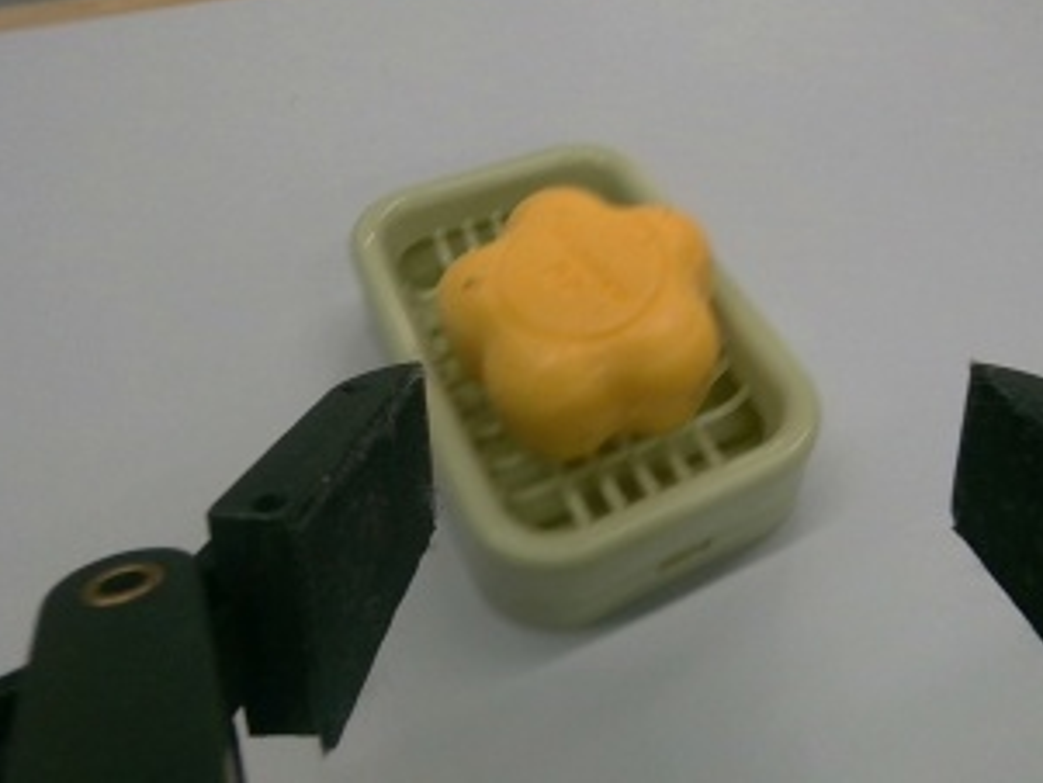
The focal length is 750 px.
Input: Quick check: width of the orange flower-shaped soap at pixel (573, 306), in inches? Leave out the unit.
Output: 2.4
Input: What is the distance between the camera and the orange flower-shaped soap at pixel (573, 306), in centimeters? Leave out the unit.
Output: 16.2
